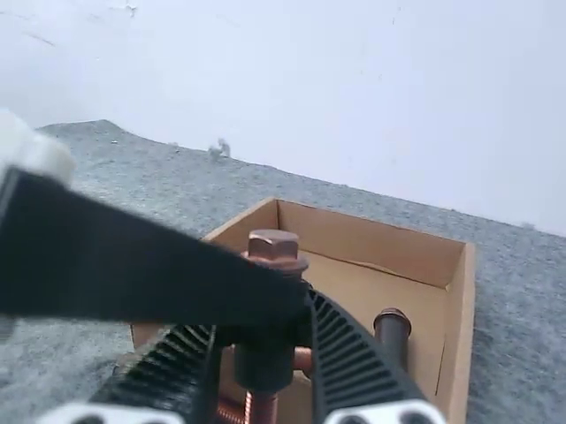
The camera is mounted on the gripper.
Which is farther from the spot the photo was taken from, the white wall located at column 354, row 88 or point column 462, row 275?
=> The white wall located at column 354, row 88.
